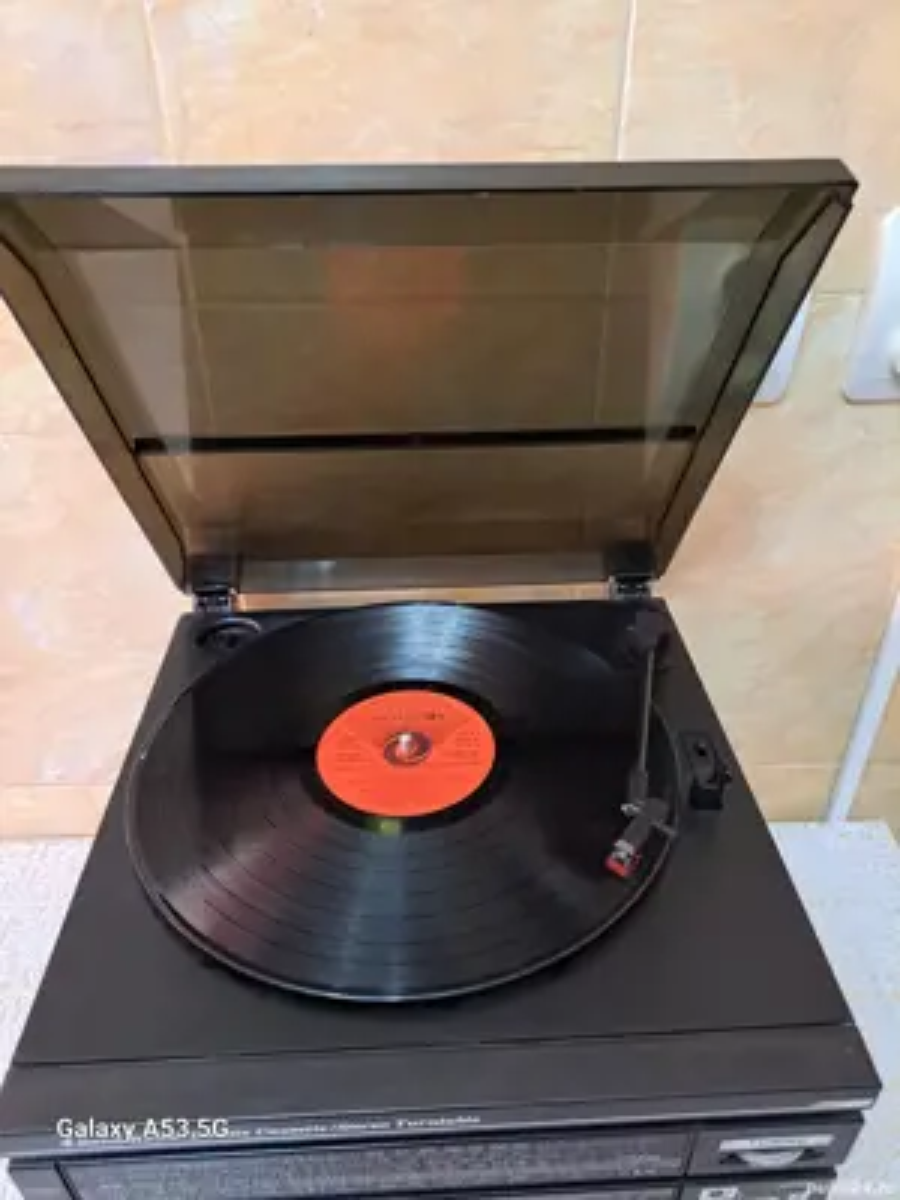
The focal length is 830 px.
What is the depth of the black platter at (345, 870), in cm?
48.3
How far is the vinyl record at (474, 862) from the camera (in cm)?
48.3
